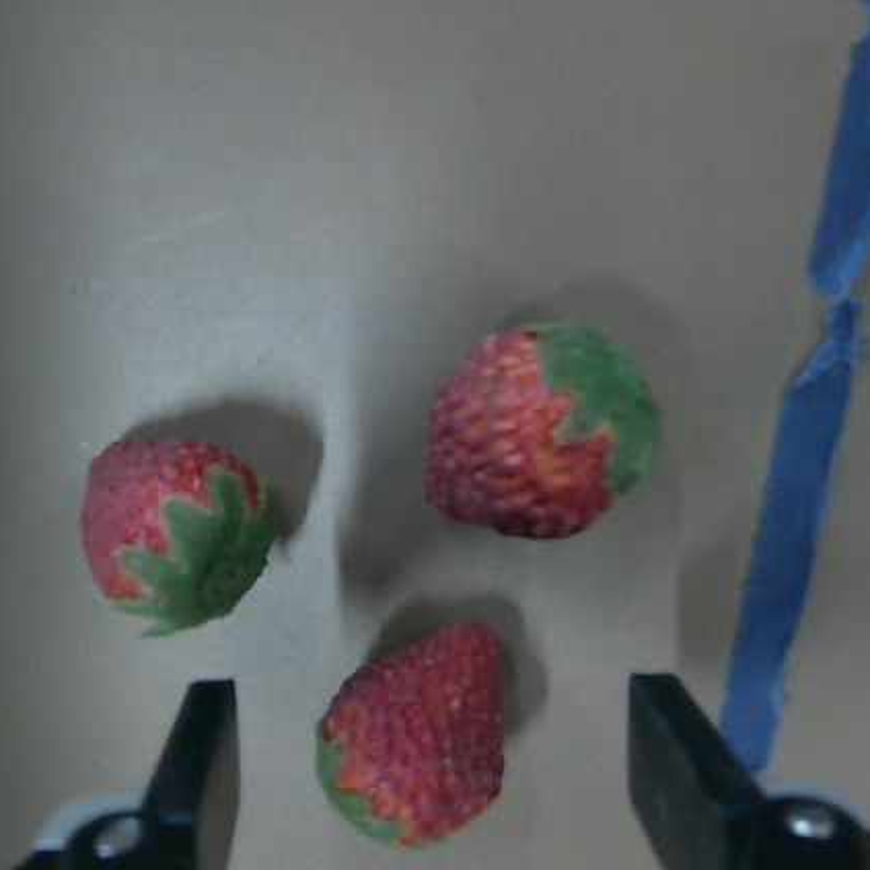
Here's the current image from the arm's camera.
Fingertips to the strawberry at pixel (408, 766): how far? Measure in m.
About 0.009 m
